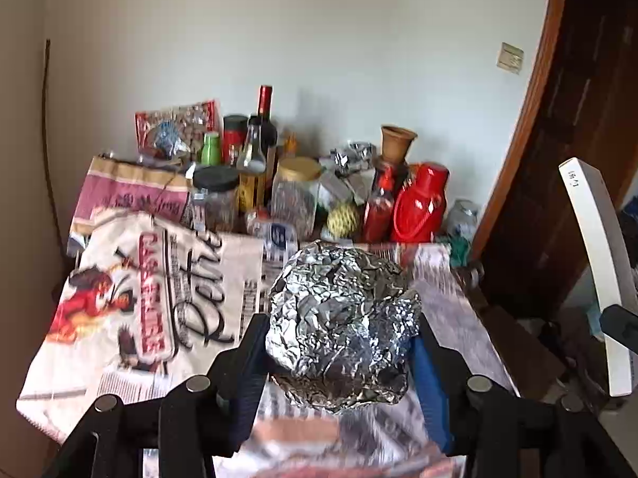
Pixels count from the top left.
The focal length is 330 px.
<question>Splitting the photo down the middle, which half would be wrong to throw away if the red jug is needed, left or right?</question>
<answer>Right.</answer>
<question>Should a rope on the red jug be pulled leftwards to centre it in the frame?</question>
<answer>Yes.</answer>
